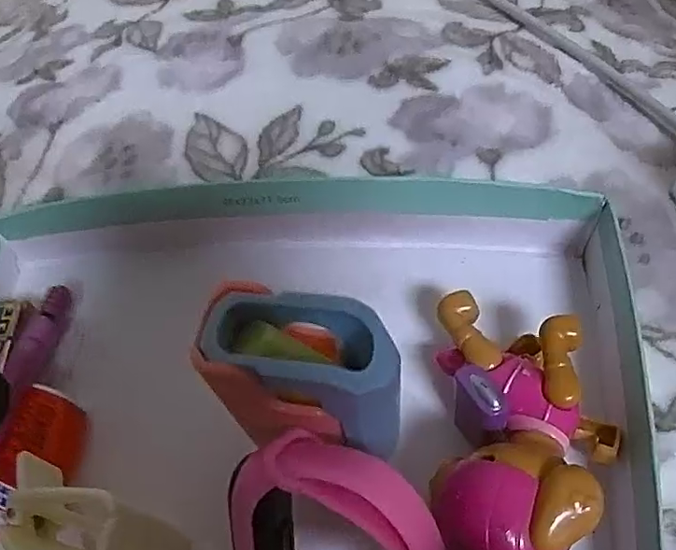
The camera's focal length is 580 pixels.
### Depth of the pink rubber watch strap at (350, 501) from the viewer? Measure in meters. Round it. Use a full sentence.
The pink rubber watch strap at (350, 501) lies at roughly 0.11 meters from the camera.

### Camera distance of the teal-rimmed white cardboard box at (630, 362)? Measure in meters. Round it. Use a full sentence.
Seen from the camera, the teal-rimmed white cardboard box at (630, 362) lies at a depth of 0.15 meters.

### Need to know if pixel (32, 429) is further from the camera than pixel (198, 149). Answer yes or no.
No.

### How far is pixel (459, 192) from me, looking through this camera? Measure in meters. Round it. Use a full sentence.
The distance between the camera and pixel (459, 192) comes out to 0.18 meters.

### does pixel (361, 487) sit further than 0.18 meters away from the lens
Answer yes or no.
No.

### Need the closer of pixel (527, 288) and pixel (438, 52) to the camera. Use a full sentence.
Looking at pixel (527, 288) and pixel (438, 52), the camera sits closer to pixel (527, 288).

